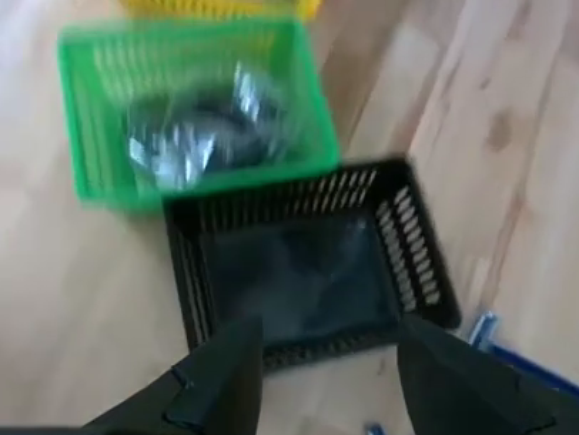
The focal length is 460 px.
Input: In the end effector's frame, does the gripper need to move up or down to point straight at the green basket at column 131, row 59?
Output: up
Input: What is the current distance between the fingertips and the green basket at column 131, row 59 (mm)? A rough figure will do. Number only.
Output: 262
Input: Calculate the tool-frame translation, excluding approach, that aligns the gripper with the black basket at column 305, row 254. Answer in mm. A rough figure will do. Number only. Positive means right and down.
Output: [1, 49]
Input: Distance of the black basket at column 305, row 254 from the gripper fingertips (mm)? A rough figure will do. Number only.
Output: 211
